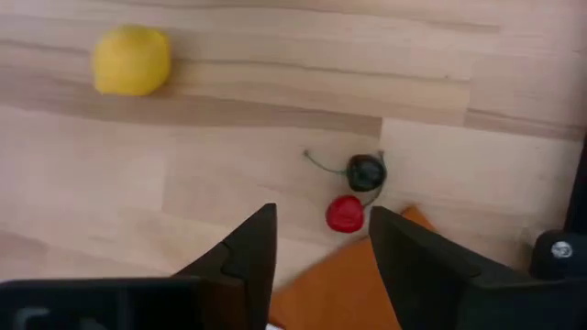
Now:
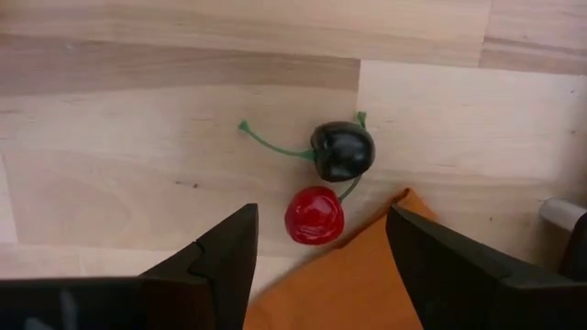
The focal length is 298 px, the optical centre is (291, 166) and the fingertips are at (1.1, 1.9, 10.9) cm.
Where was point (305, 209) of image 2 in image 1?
[339, 208]
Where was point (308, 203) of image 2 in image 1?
[342, 204]
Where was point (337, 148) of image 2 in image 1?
[362, 170]
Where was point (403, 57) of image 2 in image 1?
[410, 118]
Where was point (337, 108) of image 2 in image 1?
[367, 147]
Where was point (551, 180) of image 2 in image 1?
[525, 211]
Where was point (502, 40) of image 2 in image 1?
[481, 111]
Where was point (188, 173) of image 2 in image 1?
[269, 180]
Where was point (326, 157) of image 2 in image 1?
[354, 175]
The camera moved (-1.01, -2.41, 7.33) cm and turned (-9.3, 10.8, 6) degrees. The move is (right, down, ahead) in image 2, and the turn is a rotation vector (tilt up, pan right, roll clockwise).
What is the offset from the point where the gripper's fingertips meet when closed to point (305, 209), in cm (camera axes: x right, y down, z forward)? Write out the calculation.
Match in image 1: (339, 208)
Lens distortion: small
Corrected for the turn = (339, 208) rotated by (9.3, -10.8, -6) degrees = (284, 157)
Parallax in y = 157 − 209 = -52 px
Pixels from centre = 157 − 166 = -9 px
Depth = (focal length × move down − pixels from centre × move ahead) ÷ parallax = (298 × (-2.41) − (-9) × 7.33) ÷ (-52) = (-718.18 − (-65.97)) ÷ (-52) = -652.21 ÷ (-52) = 12.5 cm
Right of the camera = (x − centre x) × depth ÷ focal length = (305 − 291) × 12.5 ÷ 298 = 0.6 cm
Down from the camera = (y − centre y) × depth ÷ focal length = (209 − 166) × 12.5 ÷ 298 = 1.8 cm
Offset = (right, down, depth) − fingertips = (0.6, 1.8, 12.5) − (1.1, 1.9, 10.9) = (-0.5, -0.1, 1.6) cm
Between the fingers? no
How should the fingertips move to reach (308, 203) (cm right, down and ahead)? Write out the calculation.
Match in image 1: (342, 204)
Lens distortion: small
Corrected for the turn = (342, 204) rotated by (9.3, -10.8, -6) degrees = (286, 153)
Parallax in y = 153 − 203 = -50 px
Pixels from centre = 153 − 166 = -13 px
Depth = (focal length × move down − pixels from centre × move ahead) ÷ parallax = (298 × (-2.41) − (-13) × 7.33) ÷ (-50) = (-718.18 − (-95.29)) ÷ (-50) = -622.89 ÷ (-50) = 12.5 cm
Right of the camera = (x − centre x) × depth ÷ focal length = (308 − 291) × 12.5 ÷ 298 = 0.7 cm
Down from the camera = (y − centre y) × depth ÷ focal length = (203 − 166) × 12.5 ÷ 298 = 1.6 cm
Offset = (right, down, depth) − fingertips = (0.7, 1.6, 12.5) − (1.1, 1.9, 10.9) = (-0.4, -0.3, 1.6) cm
Between the fingers? no
